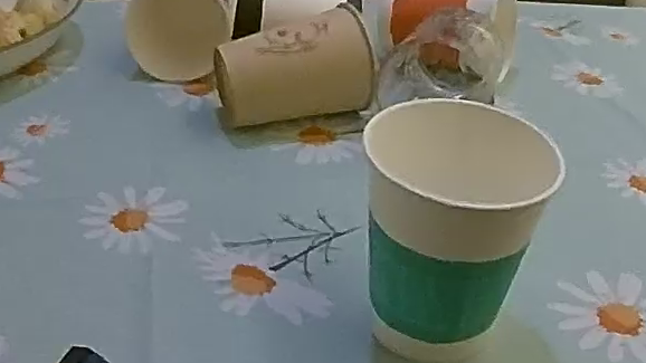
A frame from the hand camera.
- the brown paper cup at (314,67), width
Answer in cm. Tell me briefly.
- Just about 5.4 cm.
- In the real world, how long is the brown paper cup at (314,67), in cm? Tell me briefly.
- It comes to about 9.3 cm.
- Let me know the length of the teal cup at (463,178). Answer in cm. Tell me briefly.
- Roughly 10.3 cm.
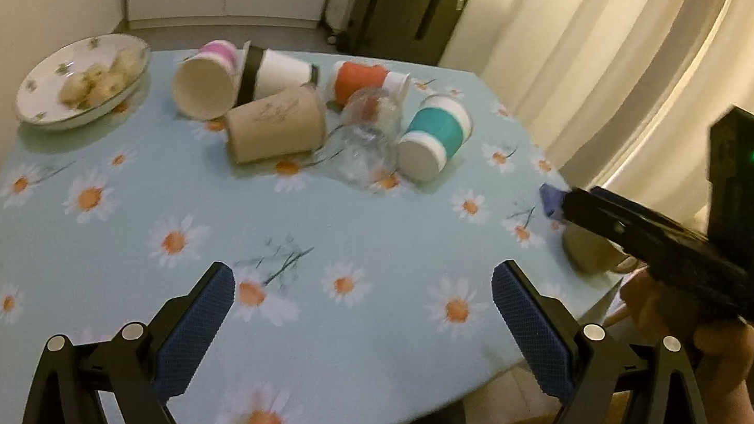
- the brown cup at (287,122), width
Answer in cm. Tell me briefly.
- Just about 5.6 cm.
